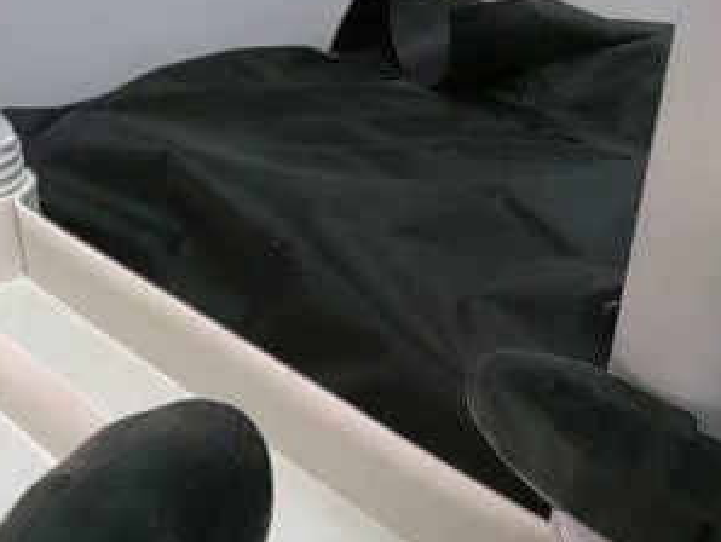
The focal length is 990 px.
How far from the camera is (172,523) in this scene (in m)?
0.078

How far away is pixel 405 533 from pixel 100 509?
0.224 meters

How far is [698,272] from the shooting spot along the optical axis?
0.557 feet

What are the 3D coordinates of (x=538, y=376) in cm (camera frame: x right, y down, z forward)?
(3.2, 1.9, 17.7)

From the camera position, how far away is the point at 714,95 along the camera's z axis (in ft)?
0.533

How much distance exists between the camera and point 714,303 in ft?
0.555

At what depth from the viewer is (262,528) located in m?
0.099

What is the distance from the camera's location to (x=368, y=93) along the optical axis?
0.693 meters

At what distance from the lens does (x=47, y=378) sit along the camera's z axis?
1.057 ft

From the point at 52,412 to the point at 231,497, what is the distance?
250 millimetres

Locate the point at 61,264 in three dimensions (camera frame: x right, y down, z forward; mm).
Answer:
(-116, -1, 402)

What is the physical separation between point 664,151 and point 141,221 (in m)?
0.347

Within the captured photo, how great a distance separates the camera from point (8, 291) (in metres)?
0.412

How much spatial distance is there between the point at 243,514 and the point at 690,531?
0.097m

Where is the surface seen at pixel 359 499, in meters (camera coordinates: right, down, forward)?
(0.000, 0.070, 0.300)

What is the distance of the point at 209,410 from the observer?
0.098 metres
